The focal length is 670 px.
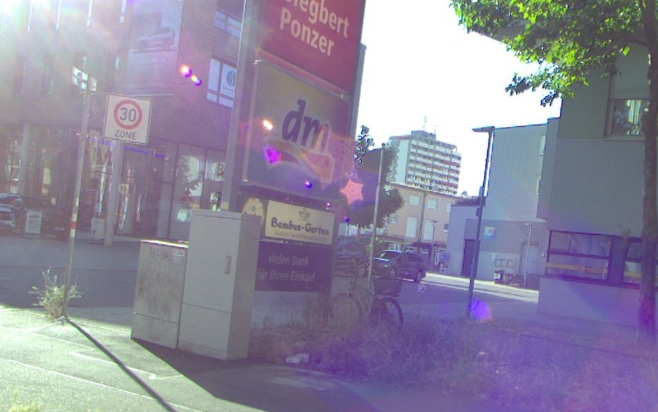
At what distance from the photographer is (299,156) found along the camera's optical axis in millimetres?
8943

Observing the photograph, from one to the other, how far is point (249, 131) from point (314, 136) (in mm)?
1246

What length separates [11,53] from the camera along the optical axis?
37620 mm

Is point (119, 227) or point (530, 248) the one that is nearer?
point (119, 227)

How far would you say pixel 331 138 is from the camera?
9.50m

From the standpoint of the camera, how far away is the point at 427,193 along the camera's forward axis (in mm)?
74951

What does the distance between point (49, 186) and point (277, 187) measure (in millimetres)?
31925

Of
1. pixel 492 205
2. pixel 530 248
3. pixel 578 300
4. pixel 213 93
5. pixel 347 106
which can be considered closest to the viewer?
pixel 347 106

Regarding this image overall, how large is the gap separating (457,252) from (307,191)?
48.0 metres

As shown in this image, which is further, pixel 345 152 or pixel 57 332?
pixel 345 152

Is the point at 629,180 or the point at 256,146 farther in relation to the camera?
the point at 629,180

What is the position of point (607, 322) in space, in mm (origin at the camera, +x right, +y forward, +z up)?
(7998, 18440, -3216)

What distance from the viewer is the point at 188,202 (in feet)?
122

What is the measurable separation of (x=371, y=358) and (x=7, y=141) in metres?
46.2

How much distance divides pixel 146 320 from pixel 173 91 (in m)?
23.5

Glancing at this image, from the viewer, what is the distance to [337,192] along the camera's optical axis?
964 centimetres

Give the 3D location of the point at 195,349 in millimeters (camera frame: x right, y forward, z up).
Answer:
(-1445, 7332, -1511)

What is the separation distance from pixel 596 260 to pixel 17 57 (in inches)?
1243

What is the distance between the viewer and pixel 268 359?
743cm

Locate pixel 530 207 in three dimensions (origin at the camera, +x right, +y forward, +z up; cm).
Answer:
(1534, 4972, -8)

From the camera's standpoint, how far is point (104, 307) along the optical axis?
1151cm

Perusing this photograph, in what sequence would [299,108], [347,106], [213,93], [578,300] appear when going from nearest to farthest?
1. [299,108]
2. [347,106]
3. [578,300]
4. [213,93]

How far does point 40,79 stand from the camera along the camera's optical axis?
35.9m
